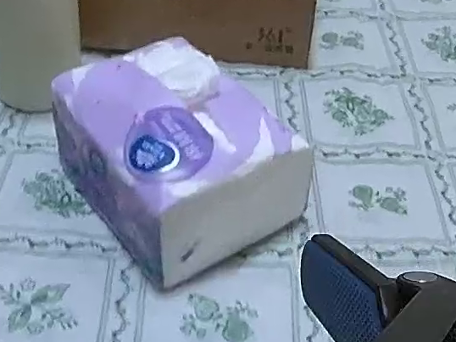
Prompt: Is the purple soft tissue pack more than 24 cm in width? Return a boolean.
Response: False

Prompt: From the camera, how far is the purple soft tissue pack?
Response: 31 cm

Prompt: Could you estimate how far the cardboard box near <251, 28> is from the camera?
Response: 47 cm

